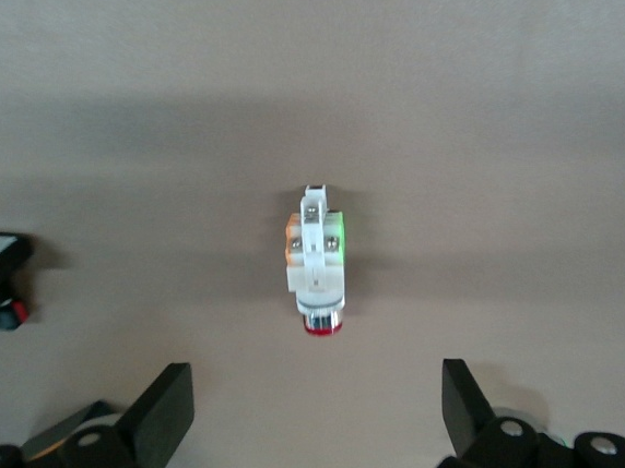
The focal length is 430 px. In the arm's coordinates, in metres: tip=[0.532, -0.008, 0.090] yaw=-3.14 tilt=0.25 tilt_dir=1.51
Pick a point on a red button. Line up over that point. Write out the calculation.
Red button: at (318, 259)
Going straight down, the gripper lands at: (329, 285)
Error right in the picture ≈ -0.005 m
Error up in the picture ≈ 0.016 m
Picture right, in the arm's axes = (cos(yaw), sin(yaw)) = (cos(-3.14), sin(-3.14)) = (-1.000, -0.002)
Picture up, in the arm's axes = (-sin(yaw), cos(yaw)) = (0.002, -1.000)
Move = error right × picture right + error up × picture up = -0.005 × (-1.000, -0.002) + 0.016 × (0.002, -1.000) = (0.005, -0.016) m
Target = tip + move = (0.532, -0.008) + (0.005, -0.016) = (0.537, -0.024) m
Length of the move = √(0.005² + (-0.016)²) = 0.017 m
Lined up to begin with (within 0.02 m)? 0.017 < 0.02, so yes
